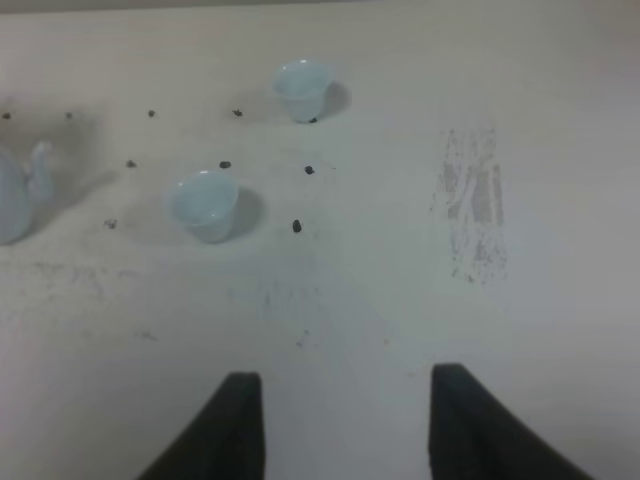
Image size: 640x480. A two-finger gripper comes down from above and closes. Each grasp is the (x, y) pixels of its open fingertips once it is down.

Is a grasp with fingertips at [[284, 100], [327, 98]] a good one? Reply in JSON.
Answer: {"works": false, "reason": "too_narrow"}

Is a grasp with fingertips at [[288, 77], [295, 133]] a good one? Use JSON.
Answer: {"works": true}

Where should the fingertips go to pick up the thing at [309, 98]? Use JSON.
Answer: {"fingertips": [[264, 108], [346, 95]]}

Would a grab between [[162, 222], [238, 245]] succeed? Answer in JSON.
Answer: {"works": true}

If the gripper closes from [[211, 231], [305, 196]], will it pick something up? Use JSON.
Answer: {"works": false, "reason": "slips"}

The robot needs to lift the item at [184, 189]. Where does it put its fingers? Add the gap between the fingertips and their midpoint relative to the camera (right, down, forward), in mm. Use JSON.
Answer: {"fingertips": [[161, 236], [257, 203]], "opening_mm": 80, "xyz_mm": [-87, -19, 480]}

